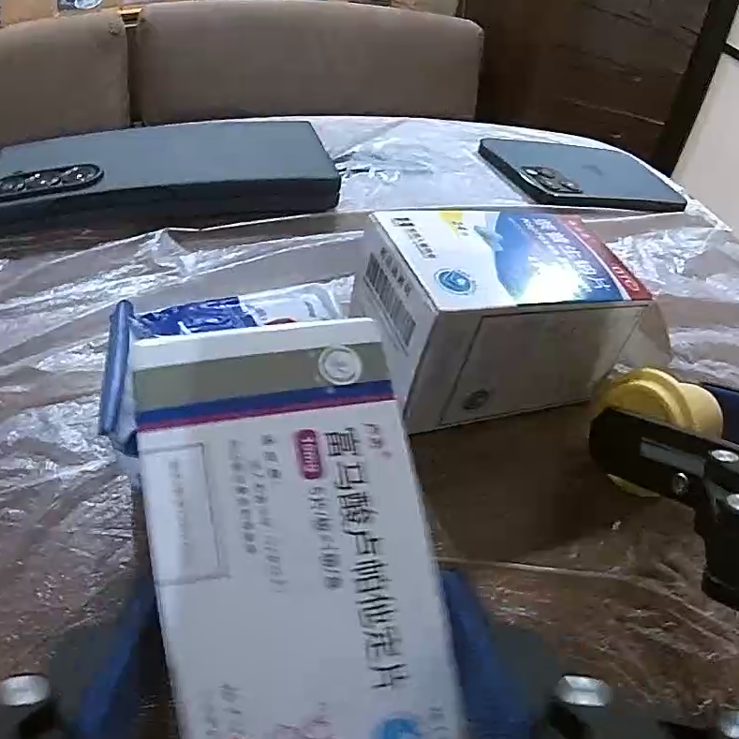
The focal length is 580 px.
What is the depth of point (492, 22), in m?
1.258
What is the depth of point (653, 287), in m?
0.216
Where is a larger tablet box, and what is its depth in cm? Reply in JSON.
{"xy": [510, 330], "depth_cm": 13.1}
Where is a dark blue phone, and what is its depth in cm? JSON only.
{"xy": [585, 175], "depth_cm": 27.4}
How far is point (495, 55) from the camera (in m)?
1.303
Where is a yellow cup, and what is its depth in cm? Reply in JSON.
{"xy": [660, 400], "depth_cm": 13.1}
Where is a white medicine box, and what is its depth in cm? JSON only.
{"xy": [304, 489], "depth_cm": 9.8}
